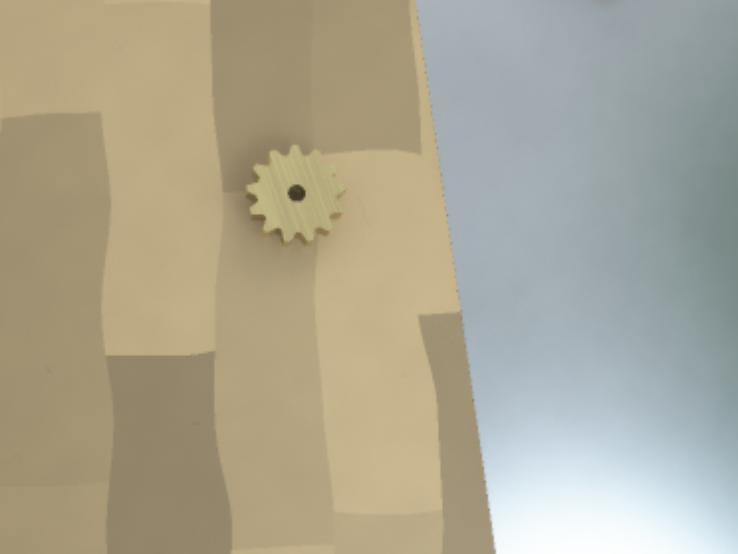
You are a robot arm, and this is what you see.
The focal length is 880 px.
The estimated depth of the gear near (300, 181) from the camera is 29 cm.
